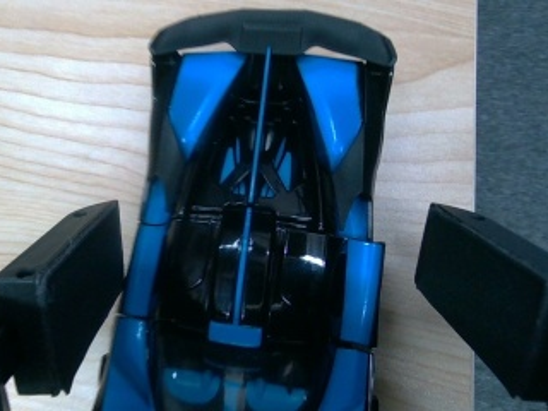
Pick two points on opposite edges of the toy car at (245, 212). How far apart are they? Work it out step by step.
Real size ≈ 5.1 cm
Edge pixels: (145, 207), (371, 220)
Size in the image = √((371 - 145)² + (220 - 207)²) = 226 px
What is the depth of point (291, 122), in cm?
8.8
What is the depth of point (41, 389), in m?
0.066
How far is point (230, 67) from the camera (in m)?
0.090
